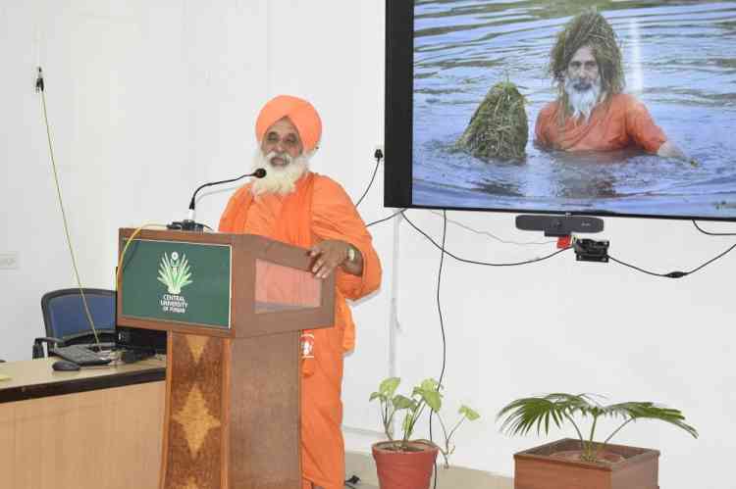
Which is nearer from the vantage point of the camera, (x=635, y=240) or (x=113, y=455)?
(x=113, y=455)

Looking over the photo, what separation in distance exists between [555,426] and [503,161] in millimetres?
1148

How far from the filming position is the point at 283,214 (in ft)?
11.8

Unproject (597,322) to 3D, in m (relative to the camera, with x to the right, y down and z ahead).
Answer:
(0.95, 0.33, 4.37)

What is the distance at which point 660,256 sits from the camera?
4.23 metres

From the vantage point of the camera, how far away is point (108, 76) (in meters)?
5.86

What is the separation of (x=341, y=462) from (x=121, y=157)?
310cm

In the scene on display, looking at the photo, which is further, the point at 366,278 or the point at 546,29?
the point at 546,29

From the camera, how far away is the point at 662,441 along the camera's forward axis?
13.8 feet

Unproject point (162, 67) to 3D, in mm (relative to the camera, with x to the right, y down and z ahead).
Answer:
(-1152, -995, 5883)

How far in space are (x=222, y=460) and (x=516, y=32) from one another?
246 centimetres

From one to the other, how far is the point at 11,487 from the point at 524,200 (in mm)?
2270

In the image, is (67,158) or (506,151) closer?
(506,151)

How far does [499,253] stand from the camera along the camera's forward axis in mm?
4633

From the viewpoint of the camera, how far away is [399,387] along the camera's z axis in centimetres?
496

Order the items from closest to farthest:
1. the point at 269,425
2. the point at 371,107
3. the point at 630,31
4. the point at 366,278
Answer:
the point at 269,425 → the point at 366,278 → the point at 630,31 → the point at 371,107

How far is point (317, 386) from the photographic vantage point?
134 inches

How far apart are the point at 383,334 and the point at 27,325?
6.28 feet

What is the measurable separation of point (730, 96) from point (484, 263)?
131 centimetres

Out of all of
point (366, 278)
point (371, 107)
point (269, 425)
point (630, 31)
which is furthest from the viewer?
point (371, 107)

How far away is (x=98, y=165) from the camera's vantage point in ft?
19.2

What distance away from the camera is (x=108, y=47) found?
5.85 m

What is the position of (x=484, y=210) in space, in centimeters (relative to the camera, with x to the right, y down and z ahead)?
(49, -15, 445)
